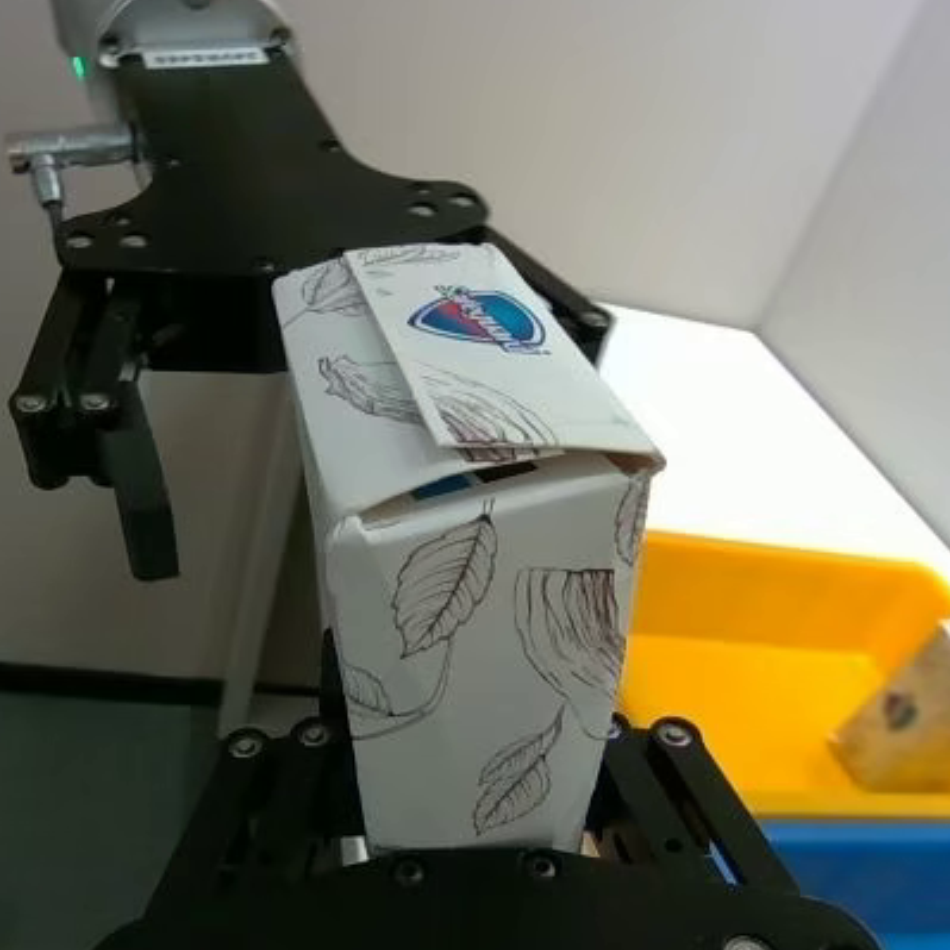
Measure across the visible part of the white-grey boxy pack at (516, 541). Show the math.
Physical span ≈ 3.6 cm
Edge pixels: (320, 572), (644, 522)
Span in the image = √((644 − 320)² + (572 − 522)²) = 328 px
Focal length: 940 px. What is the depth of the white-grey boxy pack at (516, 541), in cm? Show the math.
Distance = focal length × physical span / span in the image = 940 × 3.6 / 328 = 10.3 cm
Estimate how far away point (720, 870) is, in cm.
13.1
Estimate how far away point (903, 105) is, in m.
0.816
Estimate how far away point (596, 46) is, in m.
0.808
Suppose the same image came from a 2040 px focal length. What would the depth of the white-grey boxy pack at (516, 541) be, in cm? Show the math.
Distance = focal length × physical span / span in the image = 2040 × 3.6 / 328 = 22.4 cm
